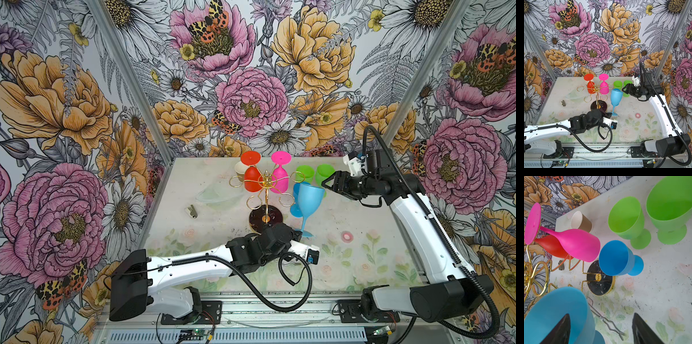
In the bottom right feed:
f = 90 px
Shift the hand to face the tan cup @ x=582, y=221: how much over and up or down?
8.3 cm to the left, then 5.7 cm up

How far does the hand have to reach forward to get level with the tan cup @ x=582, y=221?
41.6 cm

